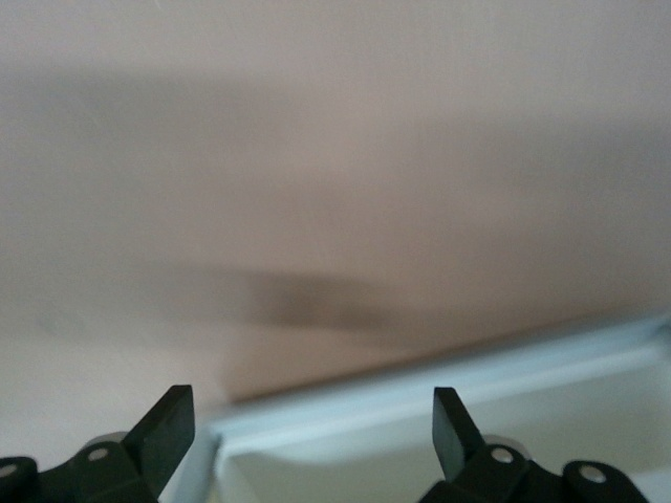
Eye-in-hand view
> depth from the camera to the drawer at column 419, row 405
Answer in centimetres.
22.9 centimetres
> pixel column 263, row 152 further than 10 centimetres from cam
yes
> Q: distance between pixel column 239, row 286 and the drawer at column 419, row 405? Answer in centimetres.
12.1 centimetres
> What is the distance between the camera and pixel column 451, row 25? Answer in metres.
0.162 metres
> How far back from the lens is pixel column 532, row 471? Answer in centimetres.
10.2 centimetres
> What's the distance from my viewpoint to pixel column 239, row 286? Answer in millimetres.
219 millimetres
